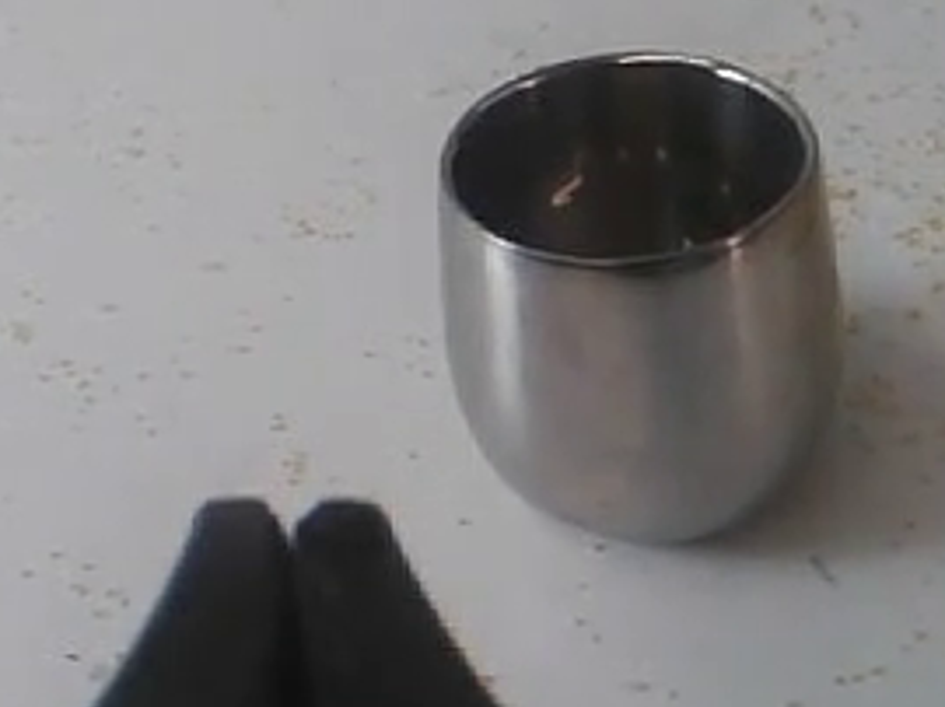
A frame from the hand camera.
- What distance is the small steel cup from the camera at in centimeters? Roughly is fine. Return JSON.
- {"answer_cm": 28}
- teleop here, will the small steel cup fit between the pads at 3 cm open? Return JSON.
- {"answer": false}
